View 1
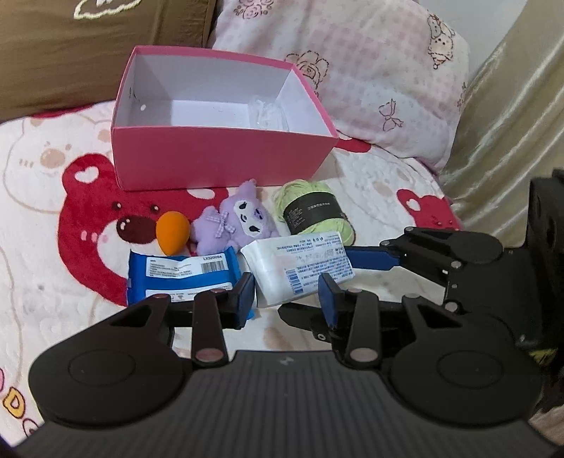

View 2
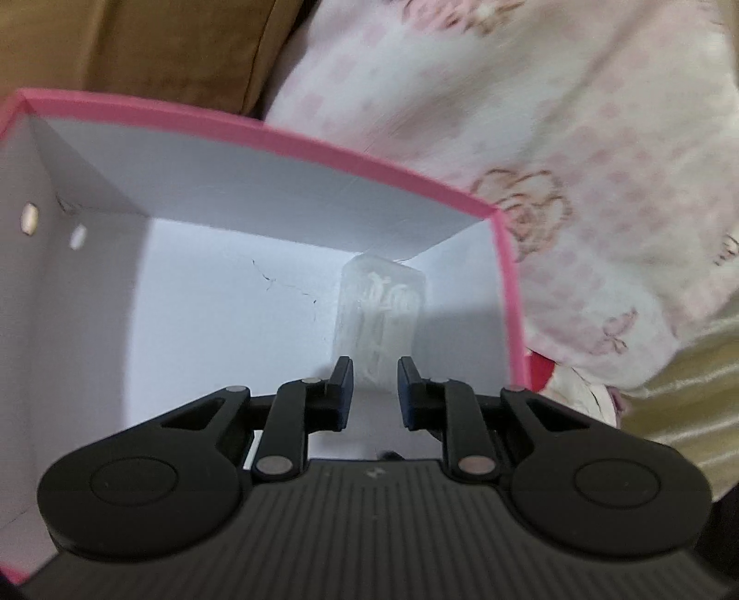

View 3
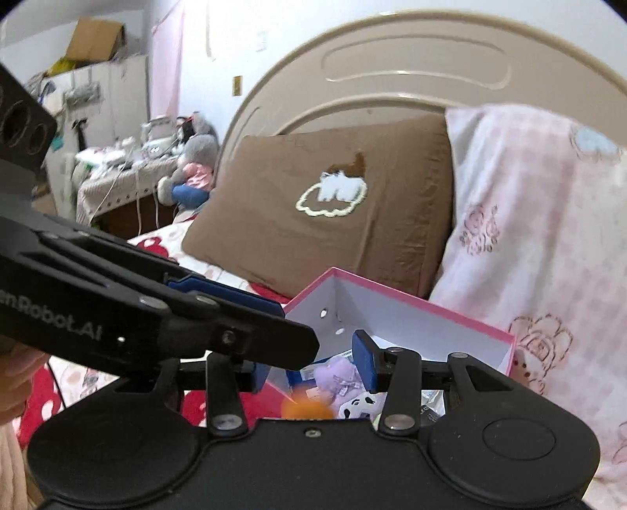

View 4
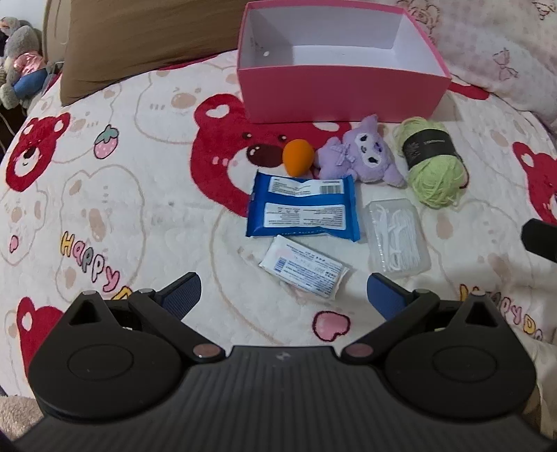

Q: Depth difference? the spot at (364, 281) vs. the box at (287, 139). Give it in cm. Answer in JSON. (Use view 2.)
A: {"result_cm": 10.9}
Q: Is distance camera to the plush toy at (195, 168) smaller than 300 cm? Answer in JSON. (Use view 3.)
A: {"result": true}
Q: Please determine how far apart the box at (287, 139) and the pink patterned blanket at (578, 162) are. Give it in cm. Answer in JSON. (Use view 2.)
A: {"result_cm": 19.8}
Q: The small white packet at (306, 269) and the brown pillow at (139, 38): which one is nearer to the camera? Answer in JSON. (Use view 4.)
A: {"result": "small white packet"}
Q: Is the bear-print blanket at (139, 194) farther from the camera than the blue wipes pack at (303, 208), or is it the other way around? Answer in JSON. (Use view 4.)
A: {"result": "bear-print blanket"}
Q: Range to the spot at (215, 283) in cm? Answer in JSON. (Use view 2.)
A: {"result_cm": 21.7}
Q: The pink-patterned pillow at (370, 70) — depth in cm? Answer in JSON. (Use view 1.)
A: {"result_cm": 46.7}
